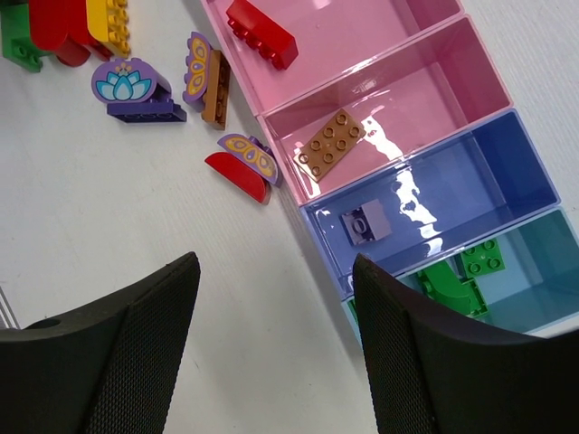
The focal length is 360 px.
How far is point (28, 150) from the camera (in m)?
0.364
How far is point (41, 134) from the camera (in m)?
0.363
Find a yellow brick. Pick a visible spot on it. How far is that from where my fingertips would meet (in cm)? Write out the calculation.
Where the fingertips would meet: pixel (274, 261), depth ≈ 14.9 cm
Yellow brick: pixel (107, 17), depth ≈ 32.2 cm
Forward = object depth − fingertip depth = 32.2 − 14.9 = 17.3 cm
Right of the fingertips ≈ -16.1 cm
Down from the fingertips ≈ -20.5 cm
Straight-line distance = √(forward² + right² + down²) = √(17.3² + (-16.1)² + (-20.5)²) = 31.3 cm
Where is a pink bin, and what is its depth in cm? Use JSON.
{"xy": [404, 63], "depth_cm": 28.6}
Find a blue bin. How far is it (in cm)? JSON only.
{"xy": [475, 184], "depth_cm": 31.2}
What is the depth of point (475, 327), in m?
0.076
